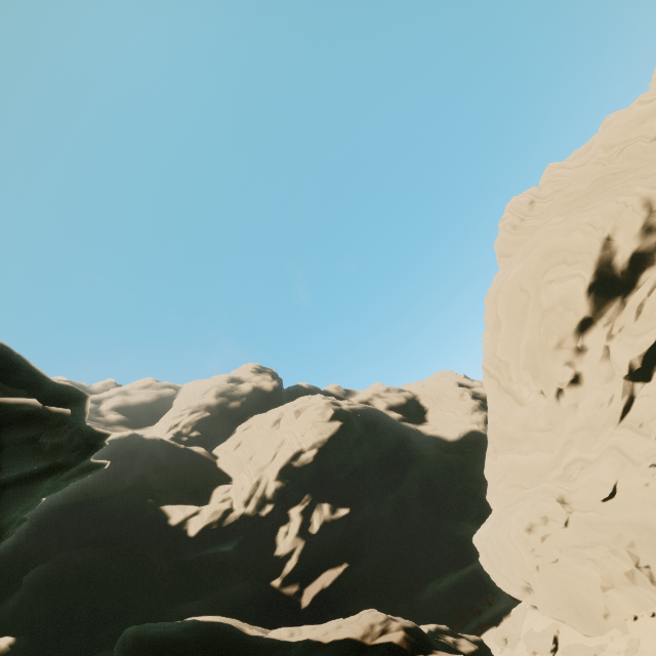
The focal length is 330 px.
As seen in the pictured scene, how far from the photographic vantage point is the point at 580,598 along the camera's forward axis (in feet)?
59.7

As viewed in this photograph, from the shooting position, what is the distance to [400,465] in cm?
5609

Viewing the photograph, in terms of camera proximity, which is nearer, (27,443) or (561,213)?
(27,443)

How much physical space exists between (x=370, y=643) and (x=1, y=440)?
13181 mm

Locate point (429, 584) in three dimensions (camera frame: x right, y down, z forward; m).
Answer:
(13.43, 33.81, 43.19)

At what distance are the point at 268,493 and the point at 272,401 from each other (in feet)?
110

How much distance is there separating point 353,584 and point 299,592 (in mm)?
7277

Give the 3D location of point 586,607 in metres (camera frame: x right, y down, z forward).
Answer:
(14.09, 15.21, 17.86)

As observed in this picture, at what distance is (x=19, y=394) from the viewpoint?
8375 mm

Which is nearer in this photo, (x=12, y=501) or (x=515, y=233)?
(x=12, y=501)

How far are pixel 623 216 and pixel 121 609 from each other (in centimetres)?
5502

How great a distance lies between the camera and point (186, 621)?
13180 millimetres

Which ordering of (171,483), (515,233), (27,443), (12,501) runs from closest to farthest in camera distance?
(27,443) → (12,501) → (515,233) → (171,483)

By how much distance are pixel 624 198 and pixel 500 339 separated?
1285 centimetres

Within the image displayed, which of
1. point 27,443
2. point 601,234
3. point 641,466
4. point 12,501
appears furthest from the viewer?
point 601,234

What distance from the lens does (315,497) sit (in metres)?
46.7

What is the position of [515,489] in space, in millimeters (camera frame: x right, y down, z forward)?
(14356, 12389, 25172)

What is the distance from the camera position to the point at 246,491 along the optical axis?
47312mm

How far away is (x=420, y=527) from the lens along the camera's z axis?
49094mm

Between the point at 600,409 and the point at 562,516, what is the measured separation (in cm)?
714

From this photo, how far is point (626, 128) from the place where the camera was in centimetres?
3162

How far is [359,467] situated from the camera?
176 ft

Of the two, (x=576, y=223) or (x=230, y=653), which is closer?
(x=230, y=653)
